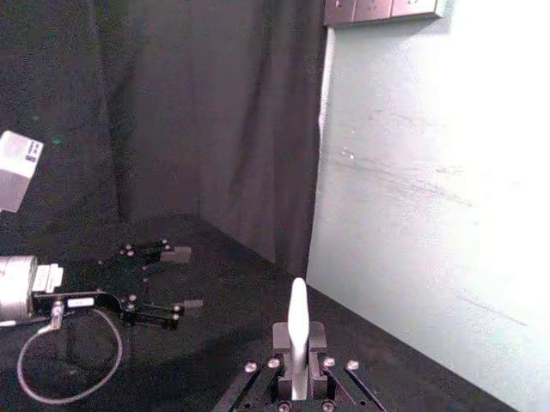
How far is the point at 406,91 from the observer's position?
0.719 metres

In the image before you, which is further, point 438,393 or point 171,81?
point 171,81

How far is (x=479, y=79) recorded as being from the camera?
613 mm

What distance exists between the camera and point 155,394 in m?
0.355

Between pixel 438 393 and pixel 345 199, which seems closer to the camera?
pixel 438 393

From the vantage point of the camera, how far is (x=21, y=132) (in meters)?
0.622

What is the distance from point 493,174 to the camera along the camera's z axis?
0.622 metres

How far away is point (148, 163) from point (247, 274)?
37.1 centimetres

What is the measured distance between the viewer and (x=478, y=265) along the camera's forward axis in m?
0.664

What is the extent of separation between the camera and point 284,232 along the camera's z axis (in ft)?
3.127

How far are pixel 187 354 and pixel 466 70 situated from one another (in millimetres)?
673

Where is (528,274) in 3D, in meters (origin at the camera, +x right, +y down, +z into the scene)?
(0.458, 0.122, 0.605)

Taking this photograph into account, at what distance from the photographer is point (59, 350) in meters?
0.392

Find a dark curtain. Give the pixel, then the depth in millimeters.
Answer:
[216,129], 820 millimeters

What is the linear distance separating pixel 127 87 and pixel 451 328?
854 mm

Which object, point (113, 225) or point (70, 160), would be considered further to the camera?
point (113, 225)

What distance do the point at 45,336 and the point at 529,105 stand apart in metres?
0.801

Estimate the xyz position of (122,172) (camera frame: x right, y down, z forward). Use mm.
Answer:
(-340, -76, 755)

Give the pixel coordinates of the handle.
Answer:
(298, 313)
